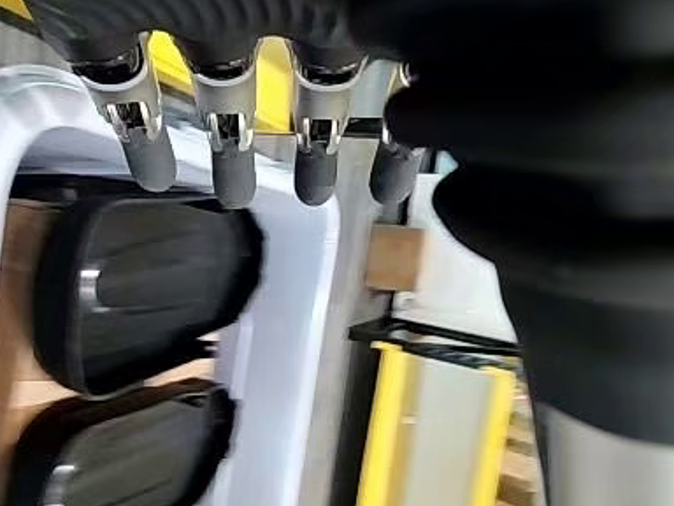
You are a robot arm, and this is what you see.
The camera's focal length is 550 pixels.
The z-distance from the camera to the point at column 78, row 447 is 31.1 centimeters.
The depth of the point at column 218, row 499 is 54.4 centimeters.
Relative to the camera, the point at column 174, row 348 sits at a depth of 40.7 centimeters.
